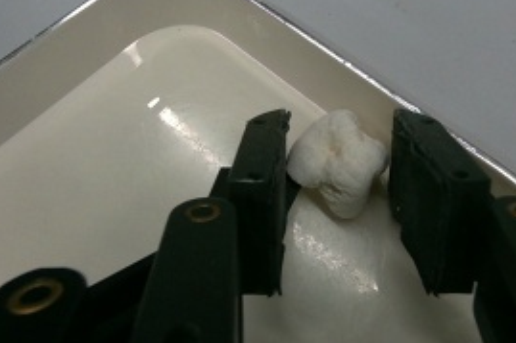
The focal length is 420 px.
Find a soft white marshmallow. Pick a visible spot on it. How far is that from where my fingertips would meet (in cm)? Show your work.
Where the fingertips would meet: pixel (337, 140), depth ≈ 11.2 cm
Soft white marshmallow: pixel (336, 158), depth ≈ 9.8 cm
Forward = object depth - fingertip depth = 9.8 - 11.2 = -1.4 cm
Right of the fingertips ≈ -0.1 cm
Down from the fingertips ≈ 0.3 cm
Total distance = √(forward² + right² + down²) = √((-1.4)² + (-0.1)² + 0.3²) = 1.4 cm
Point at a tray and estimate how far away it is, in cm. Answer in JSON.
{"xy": [54, 160], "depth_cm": 11.9}
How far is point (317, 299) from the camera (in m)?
0.098
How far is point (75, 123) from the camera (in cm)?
12.4
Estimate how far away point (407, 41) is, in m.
0.136
